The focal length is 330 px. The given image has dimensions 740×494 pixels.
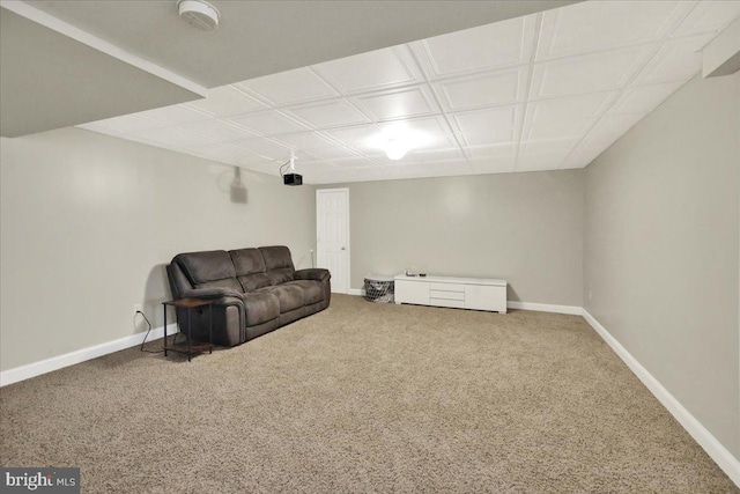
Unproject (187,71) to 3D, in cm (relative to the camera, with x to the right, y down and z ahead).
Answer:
(-94, -90, 171)

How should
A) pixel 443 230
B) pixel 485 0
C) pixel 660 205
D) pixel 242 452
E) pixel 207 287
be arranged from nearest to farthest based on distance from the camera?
1. pixel 485 0
2. pixel 242 452
3. pixel 660 205
4. pixel 207 287
5. pixel 443 230

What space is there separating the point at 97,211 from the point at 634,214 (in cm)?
530

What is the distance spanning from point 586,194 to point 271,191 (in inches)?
201

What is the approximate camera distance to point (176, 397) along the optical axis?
103 inches

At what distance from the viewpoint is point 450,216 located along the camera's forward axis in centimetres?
605

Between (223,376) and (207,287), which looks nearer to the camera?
(223,376)

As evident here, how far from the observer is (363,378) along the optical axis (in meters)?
2.96

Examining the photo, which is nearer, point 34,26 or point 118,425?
point 34,26

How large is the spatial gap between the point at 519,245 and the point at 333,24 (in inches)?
202

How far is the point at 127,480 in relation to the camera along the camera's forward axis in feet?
5.67

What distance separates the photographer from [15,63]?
1.54 metres

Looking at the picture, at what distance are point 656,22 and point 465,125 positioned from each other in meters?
1.64

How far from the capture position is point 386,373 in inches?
121

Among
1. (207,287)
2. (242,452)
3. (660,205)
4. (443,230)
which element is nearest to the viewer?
(242,452)

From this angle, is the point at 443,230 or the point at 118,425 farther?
the point at 443,230

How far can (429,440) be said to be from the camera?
2064 mm

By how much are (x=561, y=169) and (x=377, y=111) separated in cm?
387

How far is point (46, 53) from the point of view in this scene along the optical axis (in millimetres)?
1470

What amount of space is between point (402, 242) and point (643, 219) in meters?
3.97

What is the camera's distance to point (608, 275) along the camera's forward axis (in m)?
3.84

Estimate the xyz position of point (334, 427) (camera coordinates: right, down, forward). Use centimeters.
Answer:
(-23, 120, 221)

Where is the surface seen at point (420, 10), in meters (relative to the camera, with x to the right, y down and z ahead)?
(0.18, -0.87, 1.23)
